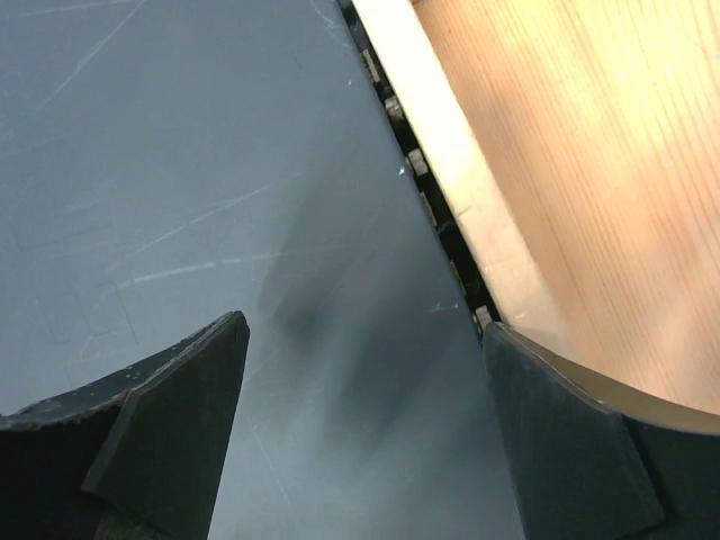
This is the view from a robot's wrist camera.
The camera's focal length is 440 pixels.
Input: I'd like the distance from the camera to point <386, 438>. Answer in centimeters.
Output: 15.9 cm.
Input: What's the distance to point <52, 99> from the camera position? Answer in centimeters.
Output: 18.2 cm.
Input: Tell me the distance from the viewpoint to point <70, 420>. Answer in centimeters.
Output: 6.5 cm.
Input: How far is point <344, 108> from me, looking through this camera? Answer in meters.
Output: 0.158 m.
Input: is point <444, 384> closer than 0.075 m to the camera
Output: No.
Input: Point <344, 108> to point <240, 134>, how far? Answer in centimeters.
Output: 4.1 cm.
